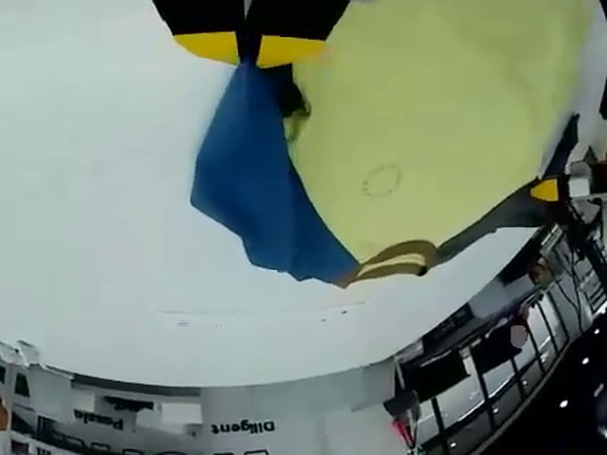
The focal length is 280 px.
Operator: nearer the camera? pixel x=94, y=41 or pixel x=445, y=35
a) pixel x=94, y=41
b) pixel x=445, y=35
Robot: a
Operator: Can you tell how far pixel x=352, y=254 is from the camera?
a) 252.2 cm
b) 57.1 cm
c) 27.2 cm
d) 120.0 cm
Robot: c
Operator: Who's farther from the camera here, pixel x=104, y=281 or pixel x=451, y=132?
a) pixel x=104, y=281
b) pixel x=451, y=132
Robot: a
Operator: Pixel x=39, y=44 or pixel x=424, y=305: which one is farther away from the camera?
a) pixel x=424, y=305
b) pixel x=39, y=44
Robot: a
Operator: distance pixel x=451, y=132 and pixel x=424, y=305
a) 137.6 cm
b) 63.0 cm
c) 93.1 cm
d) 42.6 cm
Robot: d
